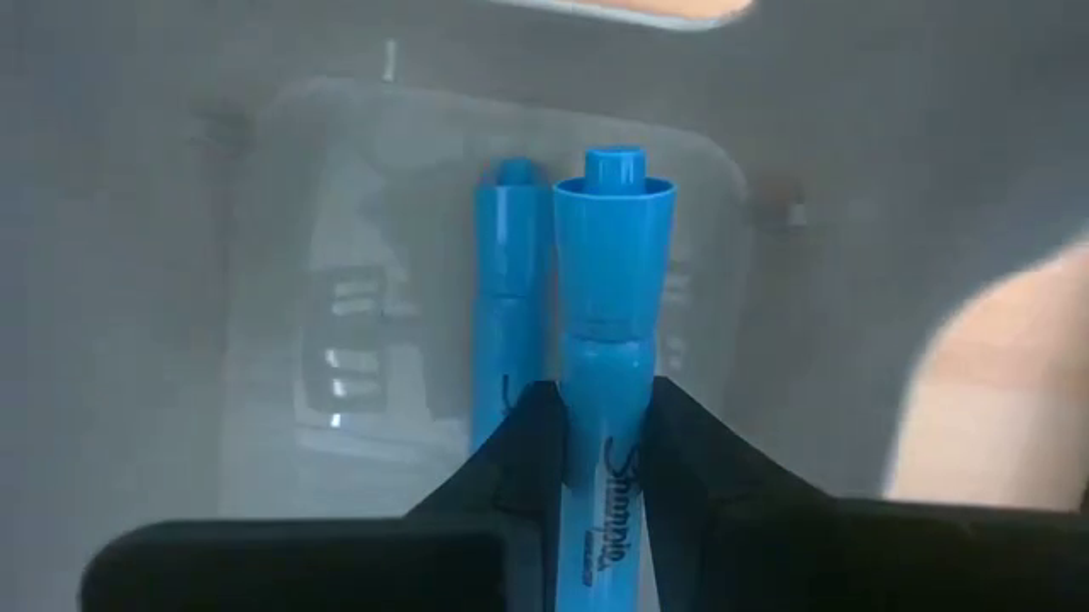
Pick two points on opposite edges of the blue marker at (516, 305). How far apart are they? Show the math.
Actual size ≈ 1.4 cm
Edge pixels: (475, 304), (544, 306)
Size in pixels = √((544 - 475)² + (306 - 304)²) = 69 px
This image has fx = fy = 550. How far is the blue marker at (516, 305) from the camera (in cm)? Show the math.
Depth = focal length · actual size / size in pixels = 550 · 1.4 / 69 = 11.2 cm
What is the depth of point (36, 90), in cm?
12.0
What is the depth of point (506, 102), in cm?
12.5
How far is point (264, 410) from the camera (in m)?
0.13
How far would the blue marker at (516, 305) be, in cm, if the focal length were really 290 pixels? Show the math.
Depth = focal length · actual size / size in pixels = 290 · 1.4 / 69 = 5.9 cm
